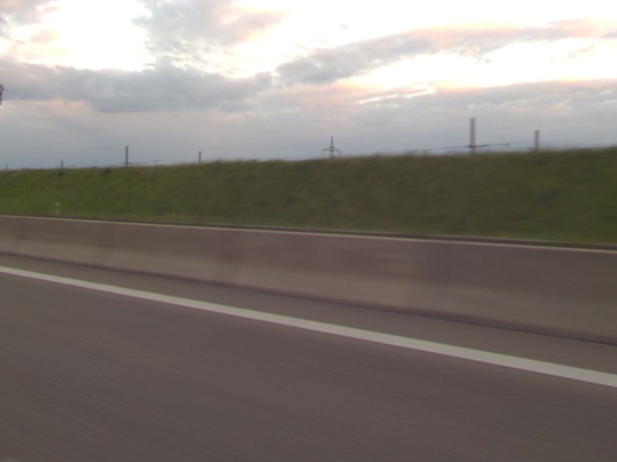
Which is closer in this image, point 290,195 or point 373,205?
point 373,205

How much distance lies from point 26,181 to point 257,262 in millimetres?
70349

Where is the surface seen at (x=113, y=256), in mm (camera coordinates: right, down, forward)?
(-3424, 425, 12072)

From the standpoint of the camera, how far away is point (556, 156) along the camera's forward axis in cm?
3307

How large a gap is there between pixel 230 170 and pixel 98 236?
38.1 metres

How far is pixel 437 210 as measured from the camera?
3305 cm

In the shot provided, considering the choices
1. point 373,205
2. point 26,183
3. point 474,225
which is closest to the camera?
point 474,225

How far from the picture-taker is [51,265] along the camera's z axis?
13.2 meters

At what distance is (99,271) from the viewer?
1202 cm

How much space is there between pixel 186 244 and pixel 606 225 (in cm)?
2133

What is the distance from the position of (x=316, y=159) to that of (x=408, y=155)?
7.34 meters

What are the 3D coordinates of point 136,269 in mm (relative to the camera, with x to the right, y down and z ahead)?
(-2872, 610, 11473)

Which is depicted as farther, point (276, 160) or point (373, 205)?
point (276, 160)

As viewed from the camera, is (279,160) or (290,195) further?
(279,160)

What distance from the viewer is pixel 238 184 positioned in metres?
46.6

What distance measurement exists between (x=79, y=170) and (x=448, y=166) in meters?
44.7

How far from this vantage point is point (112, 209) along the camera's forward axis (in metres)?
53.0

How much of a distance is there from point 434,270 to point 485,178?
2750 cm

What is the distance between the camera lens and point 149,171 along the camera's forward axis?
58.6m

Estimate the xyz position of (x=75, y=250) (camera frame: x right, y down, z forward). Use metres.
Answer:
(-4.43, 0.34, 13.05)

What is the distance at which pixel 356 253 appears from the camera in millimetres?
8347

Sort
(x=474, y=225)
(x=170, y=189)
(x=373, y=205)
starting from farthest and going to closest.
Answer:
1. (x=170, y=189)
2. (x=373, y=205)
3. (x=474, y=225)

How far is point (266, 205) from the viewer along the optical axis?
41.9 m
